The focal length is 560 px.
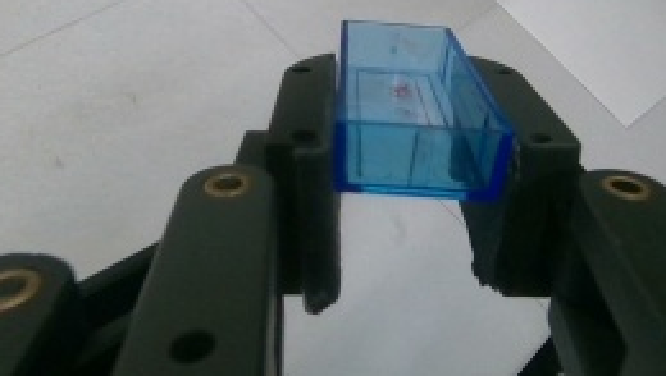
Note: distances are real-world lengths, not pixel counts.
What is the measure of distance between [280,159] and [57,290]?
35 millimetres

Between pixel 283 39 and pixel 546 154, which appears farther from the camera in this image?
pixel 283 39

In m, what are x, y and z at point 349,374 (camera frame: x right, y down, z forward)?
(0.005, 0.056, 0.170)

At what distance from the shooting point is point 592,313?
0.081m

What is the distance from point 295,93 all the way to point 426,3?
16.3 centimetres

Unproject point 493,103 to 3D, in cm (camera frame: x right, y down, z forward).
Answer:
(2.8, -1.5, 9.4)

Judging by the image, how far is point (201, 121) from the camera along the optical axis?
20.0cm

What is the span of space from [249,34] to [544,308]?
0.150 m

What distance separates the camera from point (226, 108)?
0.204 m

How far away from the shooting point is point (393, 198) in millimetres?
197

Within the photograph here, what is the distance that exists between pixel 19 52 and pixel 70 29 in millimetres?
19

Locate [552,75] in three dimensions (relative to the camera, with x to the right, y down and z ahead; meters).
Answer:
(0.094, -0.049, 0.232)

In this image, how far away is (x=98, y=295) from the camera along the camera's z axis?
0.075m

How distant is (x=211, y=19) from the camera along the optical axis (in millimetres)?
220

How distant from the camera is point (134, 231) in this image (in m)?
0.180

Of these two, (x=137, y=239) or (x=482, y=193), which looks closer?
(x=482, y=193)

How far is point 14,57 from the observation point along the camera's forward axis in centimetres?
20.0

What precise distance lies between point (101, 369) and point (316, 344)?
111mm

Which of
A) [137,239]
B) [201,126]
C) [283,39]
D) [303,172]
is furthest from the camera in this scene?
[283,39]

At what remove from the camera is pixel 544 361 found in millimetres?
187

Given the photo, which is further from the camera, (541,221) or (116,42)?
(116,42)

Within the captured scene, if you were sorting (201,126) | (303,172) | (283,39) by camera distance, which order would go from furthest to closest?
(283,39), (201,126), (303,172)

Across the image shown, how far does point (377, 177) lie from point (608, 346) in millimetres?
41
